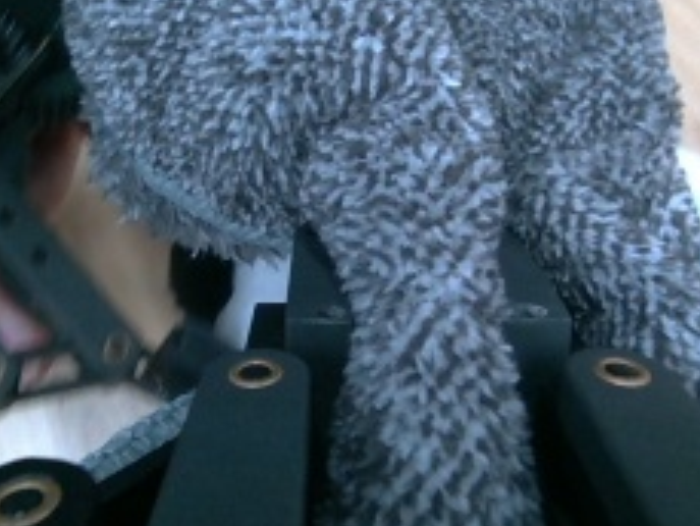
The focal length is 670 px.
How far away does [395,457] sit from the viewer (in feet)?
0.226

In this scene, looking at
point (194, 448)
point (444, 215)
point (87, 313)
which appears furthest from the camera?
point (87, 313)

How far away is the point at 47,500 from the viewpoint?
0.192ft

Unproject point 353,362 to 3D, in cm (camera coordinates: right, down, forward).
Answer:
(0.0, 1.1, 7.7)

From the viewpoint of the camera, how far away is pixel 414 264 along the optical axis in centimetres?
7.9

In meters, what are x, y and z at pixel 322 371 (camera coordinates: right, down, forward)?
(-0.003, 0.013, 0.080)

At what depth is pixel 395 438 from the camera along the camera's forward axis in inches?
2.74

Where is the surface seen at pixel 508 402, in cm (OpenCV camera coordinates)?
(1.7, 1.5, 7.2)

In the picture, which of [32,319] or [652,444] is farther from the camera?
[32,319]

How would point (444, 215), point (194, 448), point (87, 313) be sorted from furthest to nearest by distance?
point (87, 313), point (444, 215), point (194, 448)

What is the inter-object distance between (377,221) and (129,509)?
0.138 ft

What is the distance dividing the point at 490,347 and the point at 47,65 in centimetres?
11.8

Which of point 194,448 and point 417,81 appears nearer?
point 194,448

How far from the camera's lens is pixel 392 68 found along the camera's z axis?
8.8cm

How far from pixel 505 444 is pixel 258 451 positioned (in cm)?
2.6

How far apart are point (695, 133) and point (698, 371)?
0.550 feet

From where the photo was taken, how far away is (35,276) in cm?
12.8

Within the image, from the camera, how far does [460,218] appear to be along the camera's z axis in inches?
3.21

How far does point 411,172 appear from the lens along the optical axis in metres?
0.084

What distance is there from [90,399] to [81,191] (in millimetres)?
79

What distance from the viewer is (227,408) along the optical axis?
0.221 ft

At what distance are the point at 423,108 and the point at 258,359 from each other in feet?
0.127

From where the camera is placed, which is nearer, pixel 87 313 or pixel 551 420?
pixel 551 420
